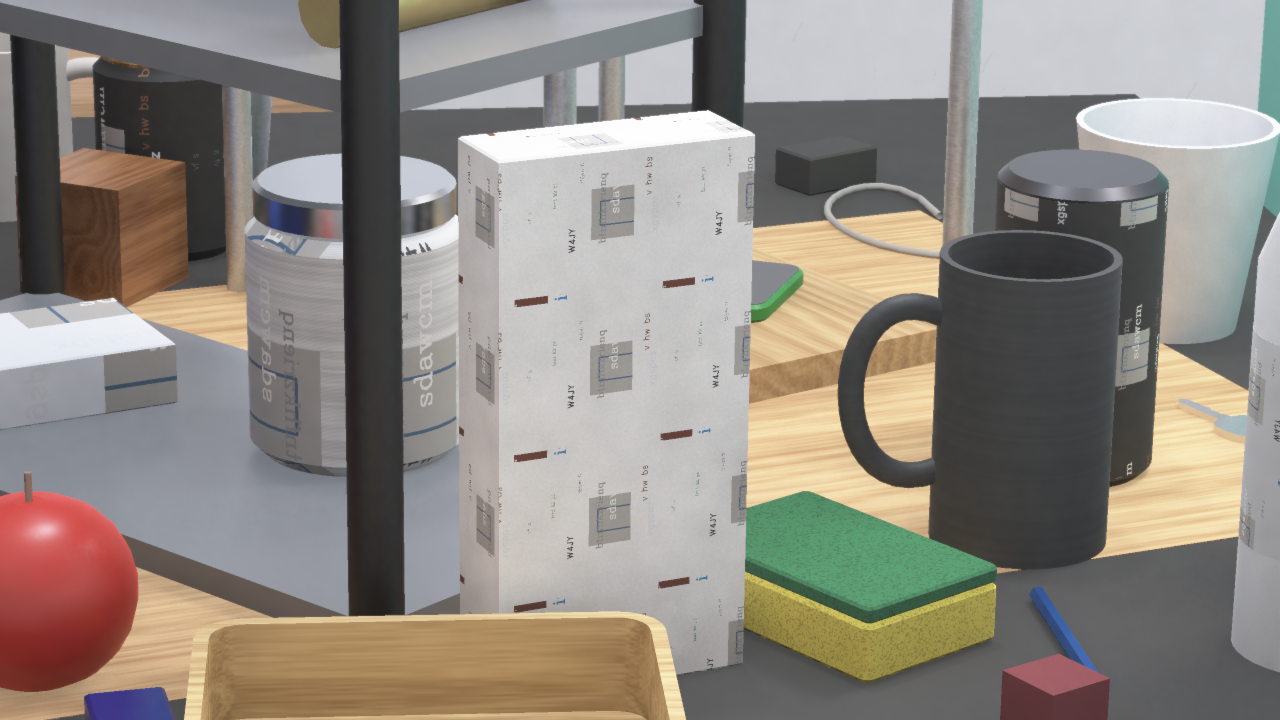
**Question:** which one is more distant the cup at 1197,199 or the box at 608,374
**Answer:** The cup

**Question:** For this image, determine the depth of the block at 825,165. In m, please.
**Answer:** 1.75 meters

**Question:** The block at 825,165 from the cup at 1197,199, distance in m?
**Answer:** 0.30 meters

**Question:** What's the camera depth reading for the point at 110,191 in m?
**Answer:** 1.54 meters

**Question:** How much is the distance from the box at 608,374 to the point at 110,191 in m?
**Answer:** 0.48 meters

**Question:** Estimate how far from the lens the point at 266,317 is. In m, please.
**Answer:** 1.31 meters

